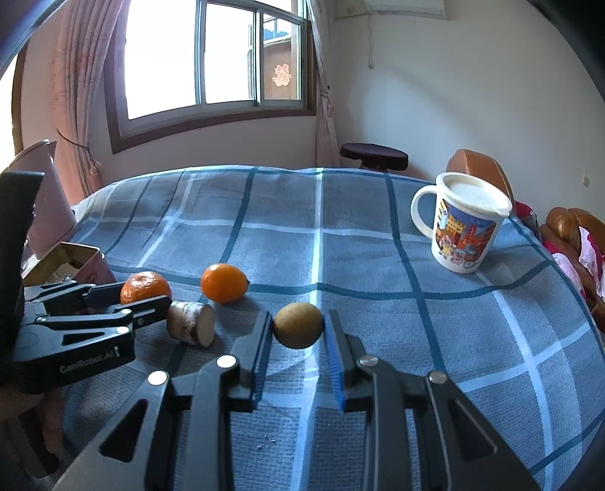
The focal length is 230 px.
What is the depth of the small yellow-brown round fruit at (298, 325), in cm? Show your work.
Actual size ≈ 2.4 cm
Endpoints: (298, 302), (298, 348)
Size in pixels = 348 - 302 = 46 px
Depth = focal length * actual size / size in pixels = 230 * 2.4 / 46 = 12.0 cm
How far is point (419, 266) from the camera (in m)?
0.241
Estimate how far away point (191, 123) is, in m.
1.109
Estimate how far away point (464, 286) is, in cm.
21.1
